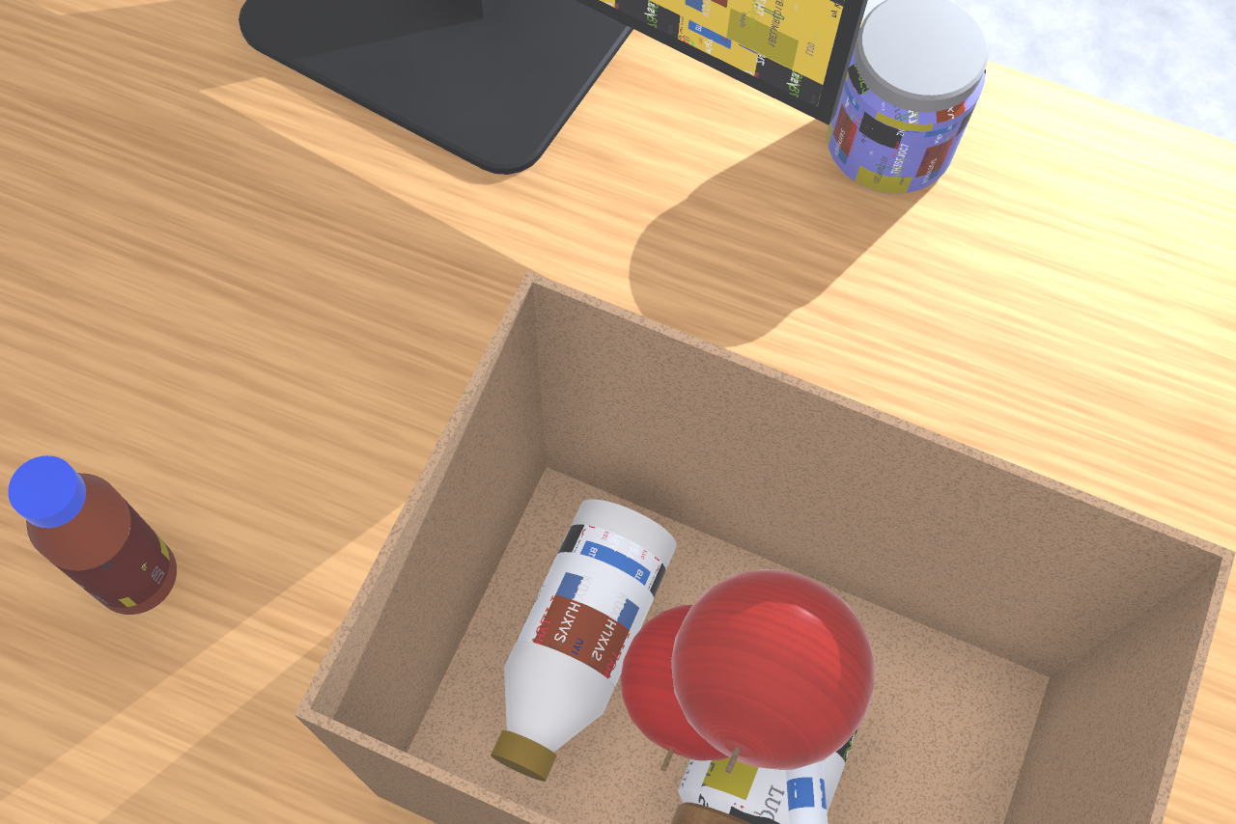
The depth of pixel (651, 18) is 774 mm.
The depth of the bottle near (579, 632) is 684 mm.
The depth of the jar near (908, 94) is 763 mm.
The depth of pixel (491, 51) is 875 mm.
